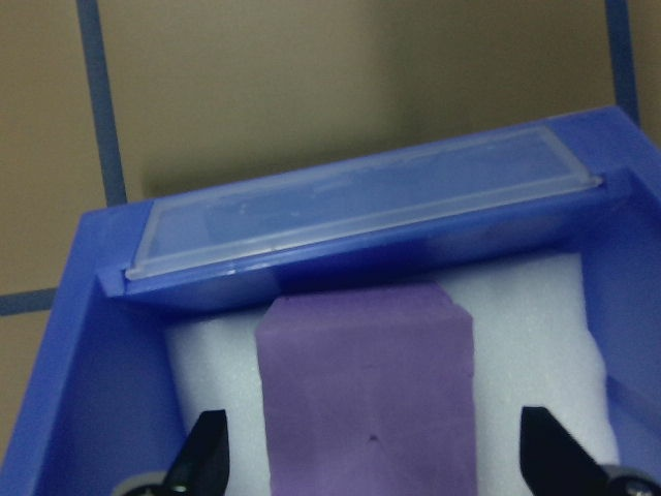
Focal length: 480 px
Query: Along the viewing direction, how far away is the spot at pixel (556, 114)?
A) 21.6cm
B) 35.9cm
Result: A) 21.6cm
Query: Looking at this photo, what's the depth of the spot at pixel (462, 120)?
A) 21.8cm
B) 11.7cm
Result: A) 21.8cm
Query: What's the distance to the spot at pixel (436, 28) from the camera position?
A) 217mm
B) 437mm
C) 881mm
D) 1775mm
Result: A) 217mm
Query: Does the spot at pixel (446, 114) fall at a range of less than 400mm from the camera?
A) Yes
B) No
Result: A) Yes
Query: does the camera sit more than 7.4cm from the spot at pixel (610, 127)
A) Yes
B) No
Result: A) Yes
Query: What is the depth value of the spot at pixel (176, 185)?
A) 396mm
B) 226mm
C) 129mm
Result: B) 226mm
